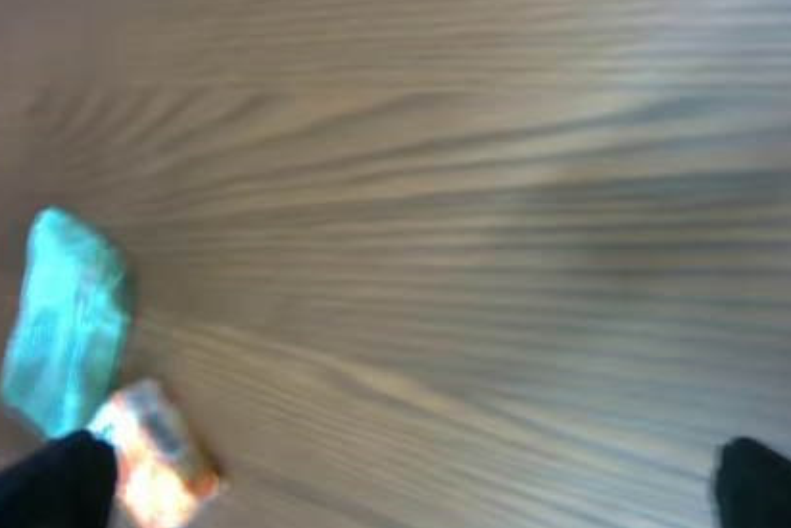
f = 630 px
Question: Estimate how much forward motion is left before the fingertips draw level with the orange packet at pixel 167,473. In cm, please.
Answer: approximately 16.8 centimetres

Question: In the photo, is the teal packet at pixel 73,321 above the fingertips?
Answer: yes

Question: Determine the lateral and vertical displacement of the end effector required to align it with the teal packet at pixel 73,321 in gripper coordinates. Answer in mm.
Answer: left 200 millimetres and down 115 millimetres

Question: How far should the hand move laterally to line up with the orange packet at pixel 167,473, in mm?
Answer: left 136 millimetres

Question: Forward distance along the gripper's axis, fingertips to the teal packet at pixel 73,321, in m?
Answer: approximately 0.223 metres

